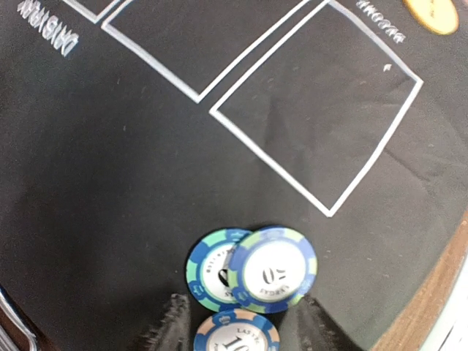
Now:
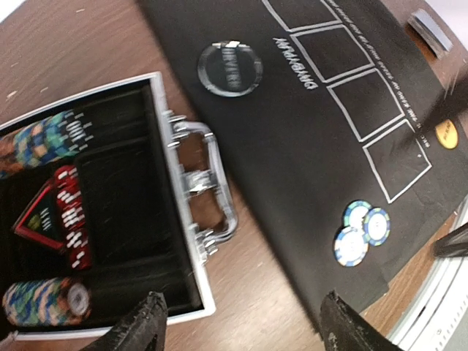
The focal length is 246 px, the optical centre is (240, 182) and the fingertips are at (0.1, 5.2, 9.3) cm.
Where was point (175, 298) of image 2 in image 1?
out of view
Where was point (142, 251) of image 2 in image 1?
out of view
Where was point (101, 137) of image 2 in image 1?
out of view
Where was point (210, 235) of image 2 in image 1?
out of view
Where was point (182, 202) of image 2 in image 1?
out of view
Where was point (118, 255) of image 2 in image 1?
out of view
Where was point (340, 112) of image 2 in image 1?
[136, 62]
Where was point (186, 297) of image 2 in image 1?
out of view
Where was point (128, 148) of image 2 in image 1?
out of view
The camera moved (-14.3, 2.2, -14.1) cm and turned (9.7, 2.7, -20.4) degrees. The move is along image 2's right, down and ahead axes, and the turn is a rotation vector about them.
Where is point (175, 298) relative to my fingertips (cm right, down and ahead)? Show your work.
Same point in image 1: out of view, so can't triangulate
Estimated depth ~ 17.9 cm
Right of the camera ~ -5.2 cm
Down from the camera ~ 9.4 cm
Offset = (right, down, depth) - fingertips = (-5.2, 9.4, 17.9) - (0.1, 5.2, 9.3) = (-5.3, 4.2, 8.6) cm
Would the fingertips close on that exact spot? no
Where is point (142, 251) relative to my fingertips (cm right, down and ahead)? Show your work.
Same point in image 1: out of view, so can't triangulate
Estimated depth ~ 19.2 cm
Right of the camera ~ -8.4 cm
Down from the camera ~ 5.9 cm
Offset = (right, down, depth) - fingertips = (-8.4, 5.9, 19.2) - (0.1, 5.2, 9.3) = (-8.5, 0.7, 9.9) cm
Would the fingertips close on that exact spot? no
